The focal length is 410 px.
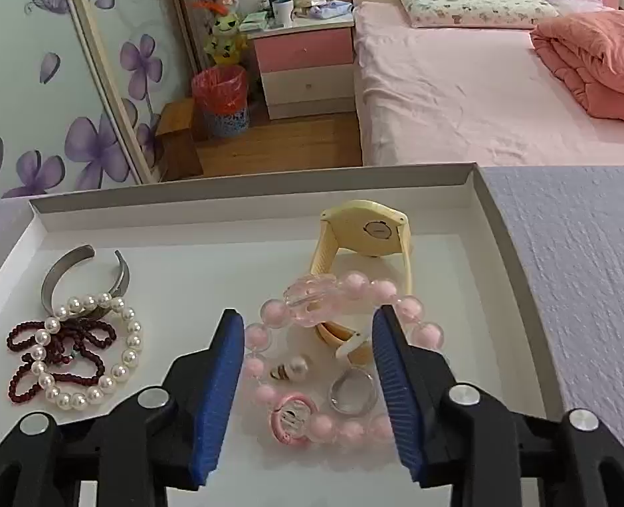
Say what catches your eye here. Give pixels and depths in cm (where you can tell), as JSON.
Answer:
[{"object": "pink bead bracelet", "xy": [343, 290]}, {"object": "yellow watch", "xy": [367, 236], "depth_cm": 20.8}, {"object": "white tray", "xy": [244, 191], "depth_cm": 25.2}, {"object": "small pink ring", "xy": [290, 416]}, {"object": "silver ring", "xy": [353, 393]}, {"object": "silver cuff", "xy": [78, 276], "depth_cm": 24.7}]

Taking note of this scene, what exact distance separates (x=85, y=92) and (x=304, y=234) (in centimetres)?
131.0

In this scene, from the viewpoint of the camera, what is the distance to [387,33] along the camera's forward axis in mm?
1370

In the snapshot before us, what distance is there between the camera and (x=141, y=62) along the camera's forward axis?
1.478 metres

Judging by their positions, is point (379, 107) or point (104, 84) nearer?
point (379, 107)

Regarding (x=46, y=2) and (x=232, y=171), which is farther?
(x=232, y=171)

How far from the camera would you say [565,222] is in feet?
0.747

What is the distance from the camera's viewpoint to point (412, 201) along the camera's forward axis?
0.789 feet

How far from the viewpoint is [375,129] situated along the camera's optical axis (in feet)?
3.153

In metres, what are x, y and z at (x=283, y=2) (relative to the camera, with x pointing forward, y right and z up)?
(1.598, -0.129, 1.126)

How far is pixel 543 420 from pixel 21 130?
1.248 meters

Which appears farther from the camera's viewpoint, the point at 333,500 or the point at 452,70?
the point at 452,70

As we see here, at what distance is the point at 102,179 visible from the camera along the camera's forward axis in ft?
4.308

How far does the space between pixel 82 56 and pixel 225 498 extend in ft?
4.736

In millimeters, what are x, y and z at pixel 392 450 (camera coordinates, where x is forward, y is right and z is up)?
(153, 33, -82)

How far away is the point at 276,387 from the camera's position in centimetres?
16.9

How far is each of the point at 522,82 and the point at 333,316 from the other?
3.761 feet

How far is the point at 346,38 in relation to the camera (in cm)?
158.5
